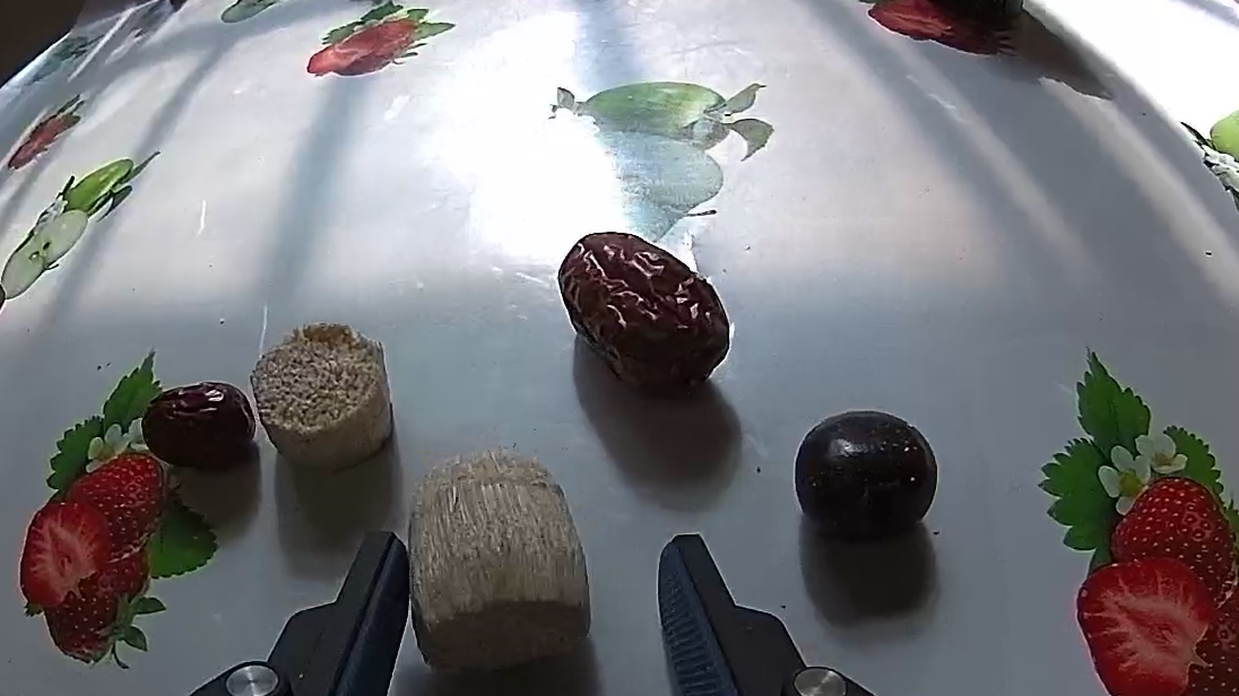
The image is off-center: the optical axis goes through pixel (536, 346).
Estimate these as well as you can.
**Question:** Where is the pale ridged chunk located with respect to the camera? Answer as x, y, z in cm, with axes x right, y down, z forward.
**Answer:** (-0.4, 3.0, 9.9)

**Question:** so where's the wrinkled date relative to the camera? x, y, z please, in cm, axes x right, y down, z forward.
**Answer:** (2.3, -1.1, 13.9)

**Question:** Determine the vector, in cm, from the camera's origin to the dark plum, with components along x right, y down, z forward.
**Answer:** (6.0, 1.8, 11.3)

